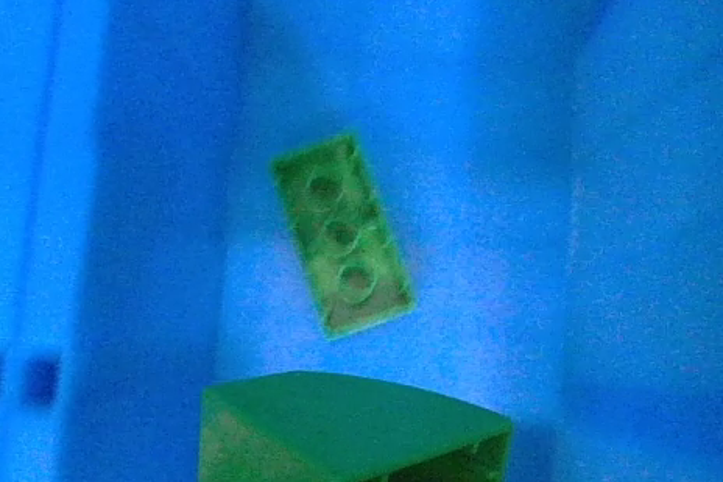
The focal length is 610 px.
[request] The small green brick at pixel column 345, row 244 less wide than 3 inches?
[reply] Yes
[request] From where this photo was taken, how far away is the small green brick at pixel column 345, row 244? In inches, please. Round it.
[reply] Approximately 8 inches
